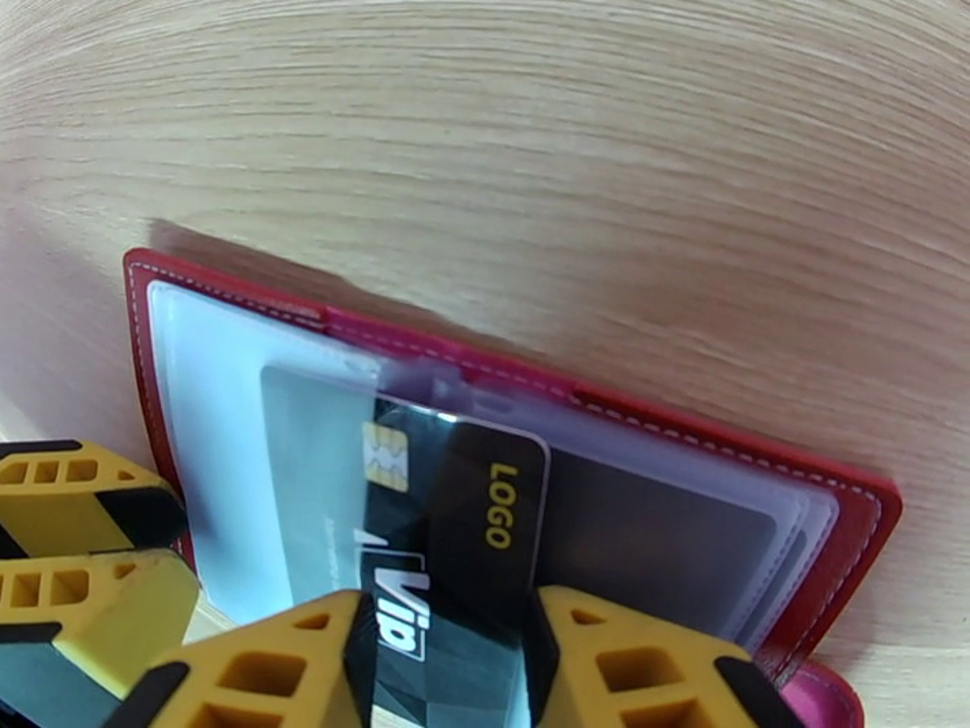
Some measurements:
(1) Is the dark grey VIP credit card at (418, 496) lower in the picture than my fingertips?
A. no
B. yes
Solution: A
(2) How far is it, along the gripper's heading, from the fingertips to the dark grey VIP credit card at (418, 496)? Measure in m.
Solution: 0.010 metres
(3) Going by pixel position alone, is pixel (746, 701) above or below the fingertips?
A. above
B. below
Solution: B
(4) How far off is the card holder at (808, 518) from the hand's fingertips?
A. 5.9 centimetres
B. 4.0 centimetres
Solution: A
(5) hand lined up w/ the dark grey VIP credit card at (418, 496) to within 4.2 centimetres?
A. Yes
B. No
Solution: A
